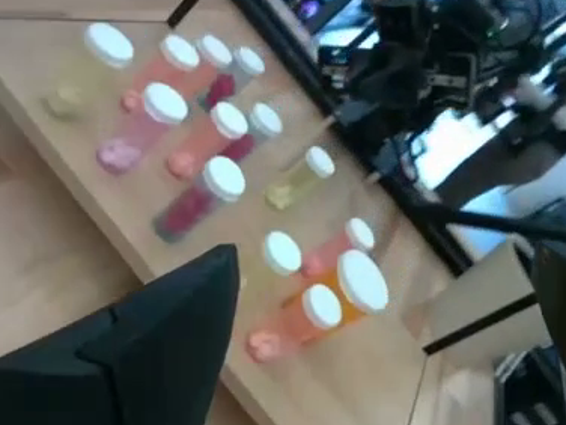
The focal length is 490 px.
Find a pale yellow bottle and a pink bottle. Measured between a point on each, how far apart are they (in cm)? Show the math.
Pale yellow bottle: pixel (101, 56), depth: about 26.9 cm
Pink bottle: pixel (219, 130), depth: about 31.8 cm
Difference in the image plane: about 6.4 cm
Depth difference = 31.8 - 26.9 = 4.9 cm
Straight-line distance = sqrt(difference in the image plane^2 + depth difference^2) = sqrt(6.4^2 + 4.9^2) = 8.1 cm
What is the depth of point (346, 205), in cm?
61.0
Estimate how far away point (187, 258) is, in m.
0.309
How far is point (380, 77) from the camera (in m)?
0.490
